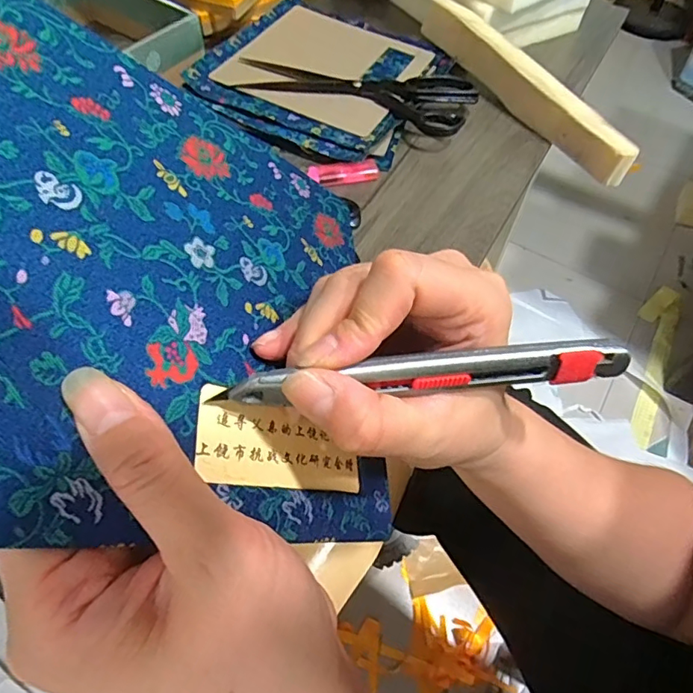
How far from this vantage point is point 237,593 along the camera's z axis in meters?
0.133

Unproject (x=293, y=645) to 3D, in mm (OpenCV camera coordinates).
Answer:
(-14, 79, 138)

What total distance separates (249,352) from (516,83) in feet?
1.567

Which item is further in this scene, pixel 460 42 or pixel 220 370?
pixel 460 42

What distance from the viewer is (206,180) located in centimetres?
20.9

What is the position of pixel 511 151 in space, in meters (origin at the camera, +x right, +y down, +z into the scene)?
(0.163, -0.193, 0.518)

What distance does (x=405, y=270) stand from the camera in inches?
6.46

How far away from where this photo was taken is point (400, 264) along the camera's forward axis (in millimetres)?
164

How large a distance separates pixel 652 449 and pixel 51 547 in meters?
1.244

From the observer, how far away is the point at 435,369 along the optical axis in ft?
0.591

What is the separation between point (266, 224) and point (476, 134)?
0.382m

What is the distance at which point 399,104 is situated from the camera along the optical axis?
513 millimetres

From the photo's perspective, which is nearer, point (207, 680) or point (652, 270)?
point (207, 680)

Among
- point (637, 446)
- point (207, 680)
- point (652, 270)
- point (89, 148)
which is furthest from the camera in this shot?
point (652, 270)

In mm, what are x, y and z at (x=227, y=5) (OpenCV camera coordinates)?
(-123, -351, 538)

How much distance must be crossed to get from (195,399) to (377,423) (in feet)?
0.198

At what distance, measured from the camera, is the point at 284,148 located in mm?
500

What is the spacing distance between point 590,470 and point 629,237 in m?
1.486

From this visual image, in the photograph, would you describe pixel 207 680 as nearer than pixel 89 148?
Yes

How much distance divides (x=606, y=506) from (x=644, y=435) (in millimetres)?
1007

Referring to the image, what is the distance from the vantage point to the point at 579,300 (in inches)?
54.34

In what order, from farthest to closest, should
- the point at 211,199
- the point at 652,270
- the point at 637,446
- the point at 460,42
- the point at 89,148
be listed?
the point at 652,270, the point at 637,446, the point at 460,42, the point at 211,199, the point at 89,148

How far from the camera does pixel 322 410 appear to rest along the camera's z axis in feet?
0.545
